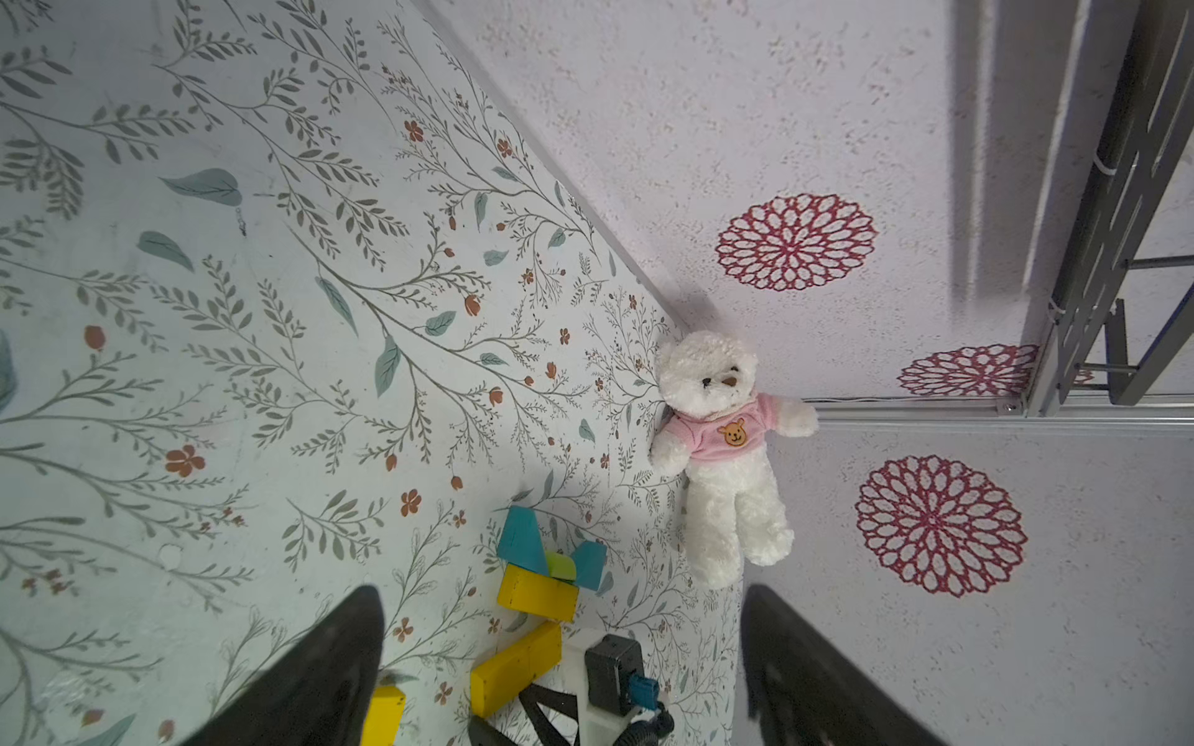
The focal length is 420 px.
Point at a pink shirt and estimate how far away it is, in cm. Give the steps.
Pixel: (719, 439)
Endpoints: (682, 440), (776, 419)
Span in the image = √((776 − 682)² + (440 − 419)²) = 96 px
True span ≈ 13.4 cm
Distance = focal length × true span ÷ span in the image = 420 × 13.4 ÷ 96 = 58.6 cm
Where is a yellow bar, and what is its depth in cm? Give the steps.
Pixel: (528, 659)
Endpoints: (471, 700), (561, 634)
Span in the image = √((561 − 471)² + (700 − 634)²) = 112 px
True span ≈ 8.8 cm
Distance = focal length × true span ÷ span in the image = 420 × 8.8 ÷ 112 = 33.0 cm
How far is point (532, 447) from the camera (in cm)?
38.9
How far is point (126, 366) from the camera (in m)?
0.198
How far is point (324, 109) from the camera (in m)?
0.274
